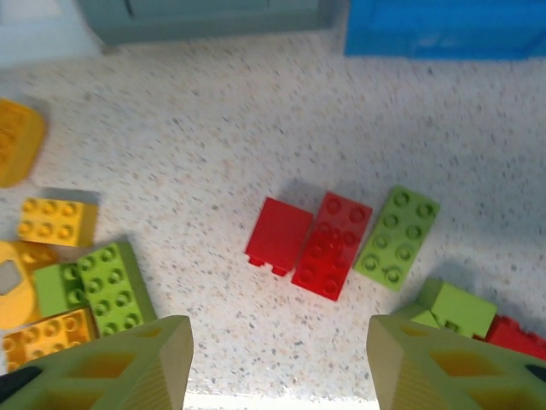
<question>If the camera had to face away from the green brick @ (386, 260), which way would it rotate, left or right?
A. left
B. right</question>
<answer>A</answer>
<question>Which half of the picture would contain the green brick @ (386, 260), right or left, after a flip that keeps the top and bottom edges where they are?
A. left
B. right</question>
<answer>A</answer>
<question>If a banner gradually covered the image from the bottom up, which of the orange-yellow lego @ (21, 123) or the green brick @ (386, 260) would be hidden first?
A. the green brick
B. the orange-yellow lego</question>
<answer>A</answer>
